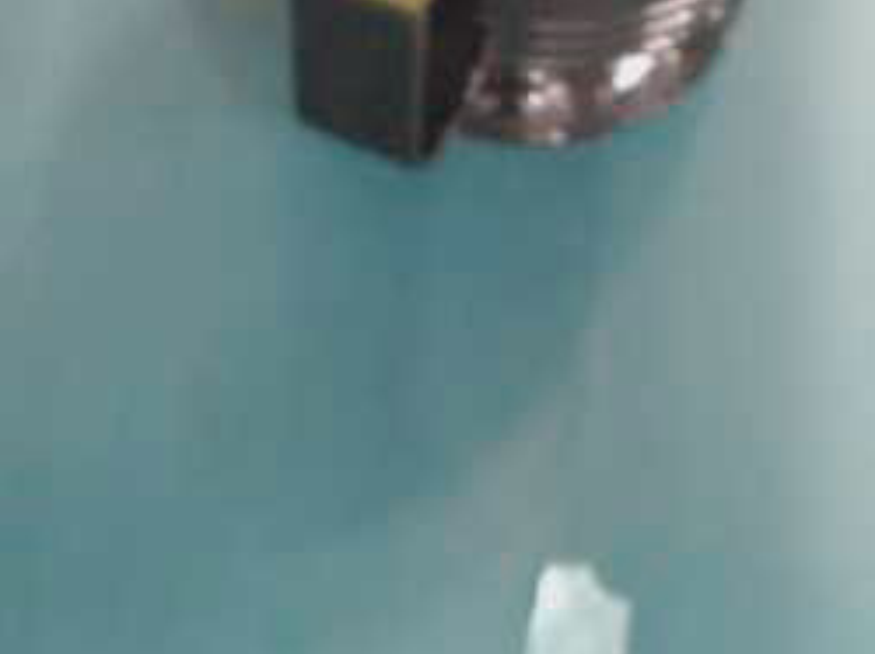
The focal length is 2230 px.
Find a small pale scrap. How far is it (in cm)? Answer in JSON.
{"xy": [572, 627], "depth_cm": 27.5}
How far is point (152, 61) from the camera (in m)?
0.298
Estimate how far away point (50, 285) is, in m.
0.286
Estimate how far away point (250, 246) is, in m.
0.290
